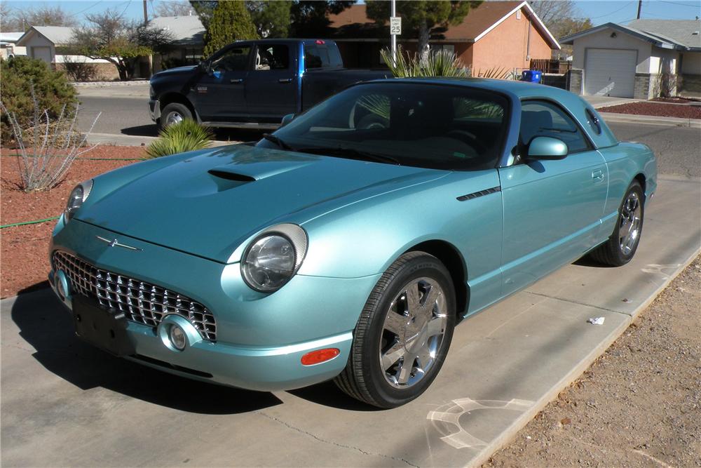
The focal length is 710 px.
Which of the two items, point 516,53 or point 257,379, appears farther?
point 516,53

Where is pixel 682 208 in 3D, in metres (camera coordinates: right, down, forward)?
(3.92, -0.30, 8.41)

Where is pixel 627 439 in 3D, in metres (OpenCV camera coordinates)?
(1.32, 0.98, 3.39)

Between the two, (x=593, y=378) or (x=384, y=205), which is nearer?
(x=384, y=205)

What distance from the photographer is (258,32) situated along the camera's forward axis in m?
36.4

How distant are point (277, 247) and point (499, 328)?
214cm

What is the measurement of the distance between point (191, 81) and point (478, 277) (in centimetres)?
1073

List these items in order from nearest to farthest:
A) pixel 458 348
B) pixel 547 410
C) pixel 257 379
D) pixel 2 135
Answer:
pixel 257 379, pixel 547 410, pixel 458 348, pixel 2 135

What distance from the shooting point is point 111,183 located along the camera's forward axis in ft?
13.1

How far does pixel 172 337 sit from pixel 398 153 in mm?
1826

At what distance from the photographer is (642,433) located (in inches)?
136

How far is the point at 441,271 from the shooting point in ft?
11.7

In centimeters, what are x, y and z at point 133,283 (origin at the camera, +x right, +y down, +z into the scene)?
(-97, 22, 317)

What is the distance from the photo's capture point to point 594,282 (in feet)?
18.4

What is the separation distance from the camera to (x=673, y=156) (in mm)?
13453

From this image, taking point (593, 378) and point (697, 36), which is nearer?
point (593, 378)

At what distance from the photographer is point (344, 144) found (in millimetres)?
4379

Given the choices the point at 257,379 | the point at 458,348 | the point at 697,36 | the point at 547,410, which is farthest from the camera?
the point at 697,36

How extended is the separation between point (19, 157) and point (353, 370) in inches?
311

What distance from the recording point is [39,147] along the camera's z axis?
33.4 ft

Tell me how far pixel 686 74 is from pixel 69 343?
40634mm

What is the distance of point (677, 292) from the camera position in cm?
554

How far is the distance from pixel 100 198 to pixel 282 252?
54.0 inches
